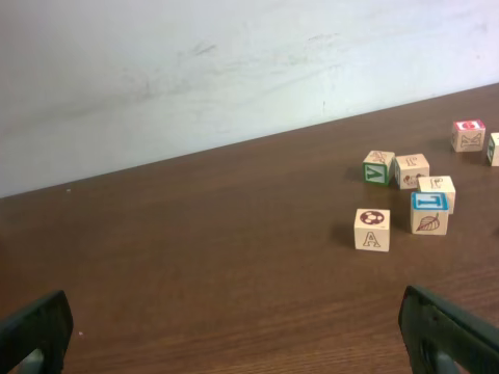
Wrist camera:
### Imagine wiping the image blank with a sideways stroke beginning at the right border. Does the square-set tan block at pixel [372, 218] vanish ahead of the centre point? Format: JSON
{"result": "yes"}

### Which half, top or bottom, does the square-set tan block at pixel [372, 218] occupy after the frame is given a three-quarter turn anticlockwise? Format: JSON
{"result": "bottom"}

